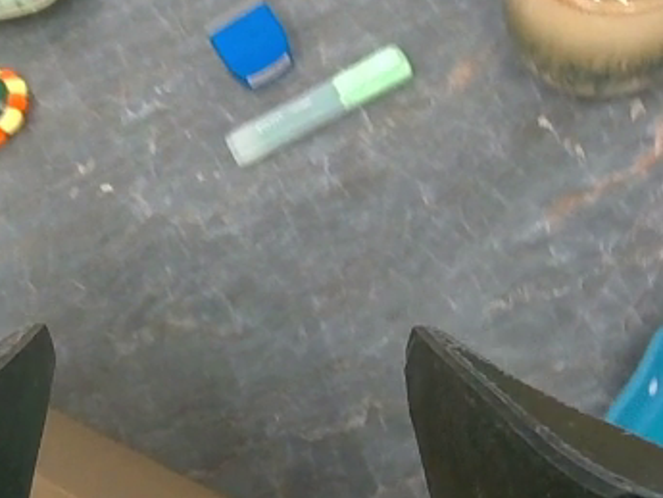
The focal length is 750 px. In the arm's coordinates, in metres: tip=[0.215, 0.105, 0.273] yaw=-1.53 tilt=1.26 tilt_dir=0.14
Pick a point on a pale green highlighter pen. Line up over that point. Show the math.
Pale green highlighter pen: pixel (352, 87)
Going straight down, the gripper lands at: (387, 465)
Error right in the image: about -0.001 m
Error up in the image: about 0.212 m
Image right, in the arm's axes = (cos(yaw), sin(yaw)) = (cos(-1.53), sin(-1.53)) = (0.041, -0.999)
Image up, in the arm's axes = (-sin(yaw), cos(yaw)) = (0.999, 0.041)
Move = error right * image right + error up * image up = -0.001 * (0.041, -0.999) + 0.212 * (0.999, 0.041) = (0.212, 0.010) m
Goal = tip + move = (0.215, 0.105) + (0.212, 0.010) = (0.427, 0.115) m
Length of the move = sqrt(0.212^2 + 0.010^2) = 0.212 m
Lined up to begin with (within 0.02 m)? 0.212 >= 0.02, so no
